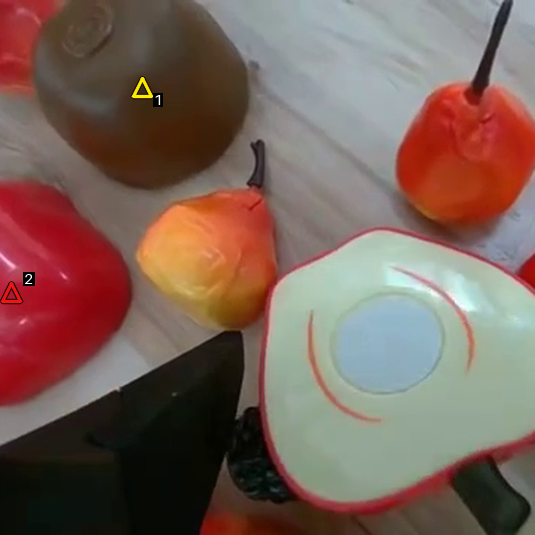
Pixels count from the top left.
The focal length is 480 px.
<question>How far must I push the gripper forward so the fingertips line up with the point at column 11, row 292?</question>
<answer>0.009 m</answer>
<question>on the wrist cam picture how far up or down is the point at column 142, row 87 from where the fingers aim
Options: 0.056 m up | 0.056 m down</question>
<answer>0.056 m up</answer>
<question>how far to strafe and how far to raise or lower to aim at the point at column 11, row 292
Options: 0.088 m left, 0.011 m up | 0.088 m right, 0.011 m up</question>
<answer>0.088 m left, 0.011 m up</answer>
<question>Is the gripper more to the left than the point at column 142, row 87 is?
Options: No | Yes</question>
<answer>No</answer>
